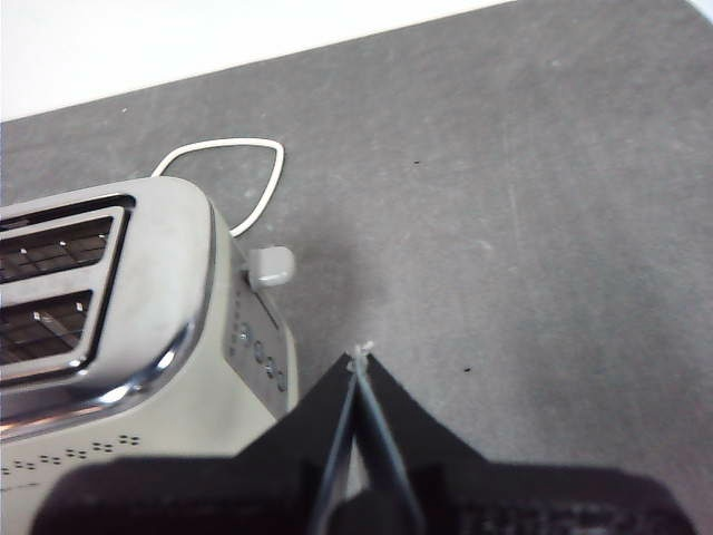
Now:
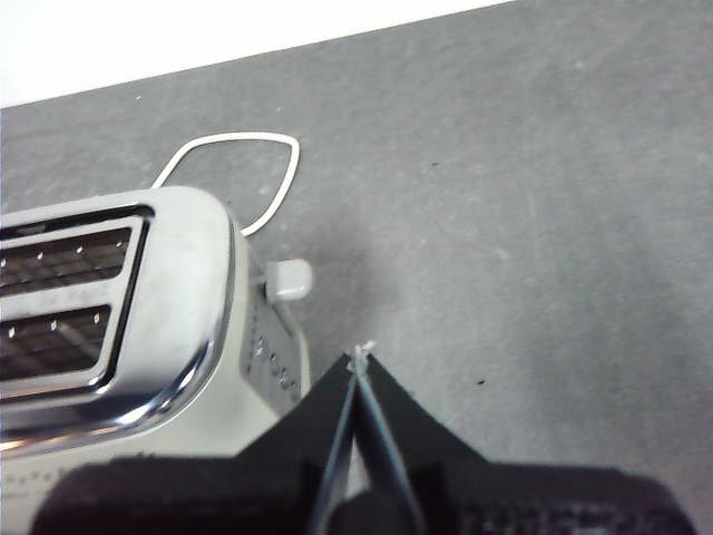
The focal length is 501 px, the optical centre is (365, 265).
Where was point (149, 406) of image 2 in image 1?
[130, 385]
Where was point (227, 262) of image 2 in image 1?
[208, 247]
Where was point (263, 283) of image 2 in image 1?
[245, 270]
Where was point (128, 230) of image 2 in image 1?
[110, 219]
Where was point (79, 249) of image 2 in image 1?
[62, 242]
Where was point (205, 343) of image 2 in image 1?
[186, 325]
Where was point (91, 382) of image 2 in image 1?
[72, 364]
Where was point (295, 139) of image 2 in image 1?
[280, 144]
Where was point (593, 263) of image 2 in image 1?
[574, 250]
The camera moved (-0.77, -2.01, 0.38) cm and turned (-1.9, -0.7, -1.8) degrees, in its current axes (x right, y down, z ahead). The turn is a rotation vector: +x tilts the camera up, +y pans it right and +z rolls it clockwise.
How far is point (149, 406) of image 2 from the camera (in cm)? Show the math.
In image 1: (130, 385)
Lens distortion: small
Corrected for the turn = (130, 385) rotated by (1.9, 0.7, 1.8) degrees = (136, 360)
Shift in y = 360 - 406 = -46 px
Pixels from centre = 360 - 265 = 95 px
Depth = (focal length * move down - pixels from centre * move ahead) / shift = (501 * (-2.01) - 95 * 0.38) / (-46) = (-1007.01 - 36.1) / (-46) = -1043.11 / (-46) = 22.7 cm
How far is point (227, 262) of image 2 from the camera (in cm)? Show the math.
In image 1: (208, 247)
Lens distortion: small
Corrected for the turn = (208, 247) rotated by (1.9, 0.7, 1.8) degrees = (215, 226)
Shift in y = 226 - 262 = -36 px
Pixels from centre = 226 - 265 = -39 px
Depth = (focal length * move down - pixels from centre * move ahead) / shift = (501 * (-2.01) - (-39) * 0.38) / (-36) = (-1007.01 - (-14.82)) / (-36) = -992.19 / (-36) = 27.6 cm
